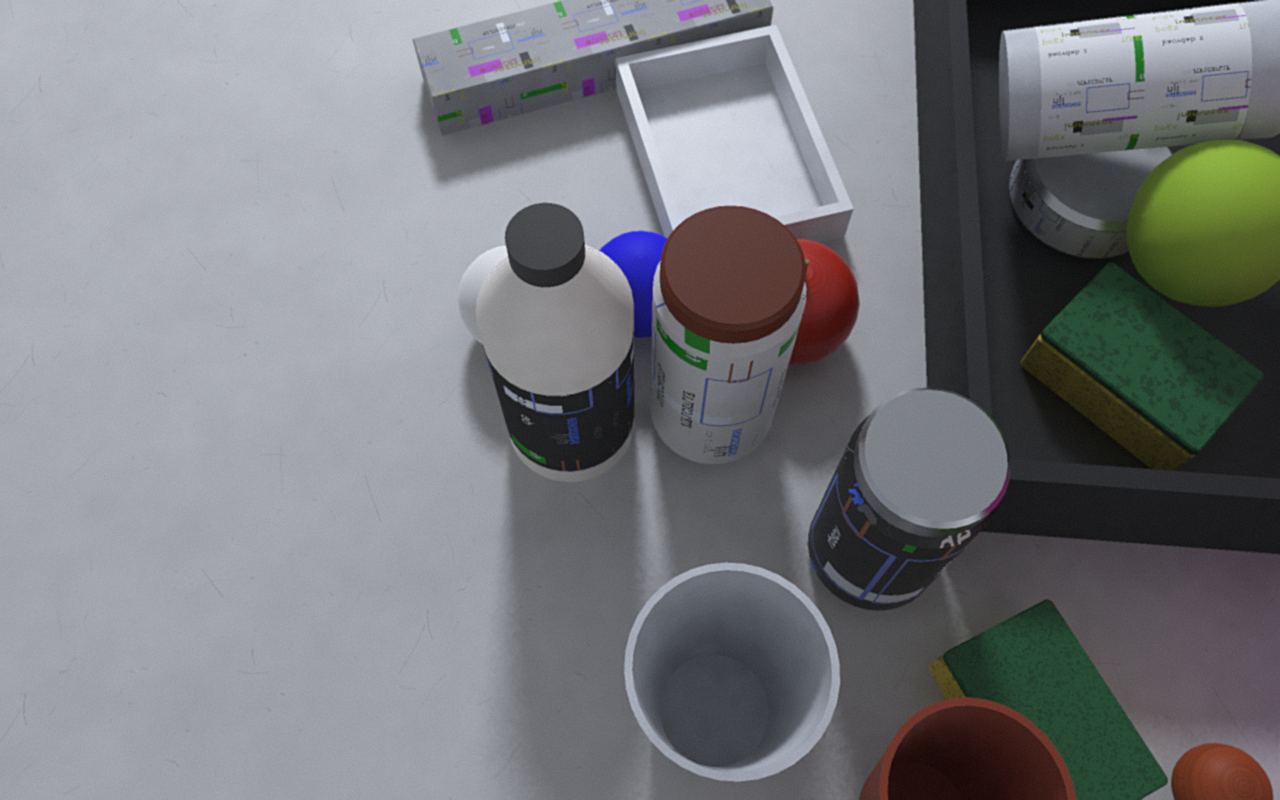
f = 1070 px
Measure how far the jar at pixel 907,497 and the tray at pixel 731,134 are from each other.
=> Just about 12.1 in.
farther from camera: the box at pixel 560,52 than the jar at pixel 907,497?
=> yes
Seen from the camera, which is farther off, the tray at pixel 731,134 or the sponge at pixel 1141,370?
=> That would be the tray.
